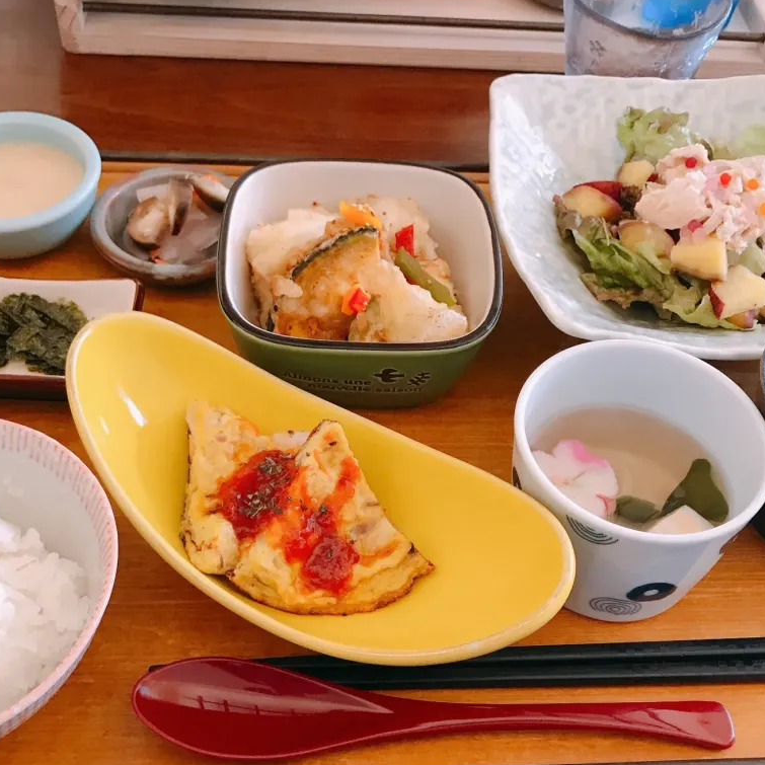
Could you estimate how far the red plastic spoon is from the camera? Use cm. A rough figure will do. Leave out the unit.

42

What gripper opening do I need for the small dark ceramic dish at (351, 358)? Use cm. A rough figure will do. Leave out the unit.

11

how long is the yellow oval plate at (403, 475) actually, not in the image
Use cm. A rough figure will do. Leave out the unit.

18

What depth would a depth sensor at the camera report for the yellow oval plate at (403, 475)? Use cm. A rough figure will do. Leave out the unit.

47

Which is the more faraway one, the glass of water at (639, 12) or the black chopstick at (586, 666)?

glass of water

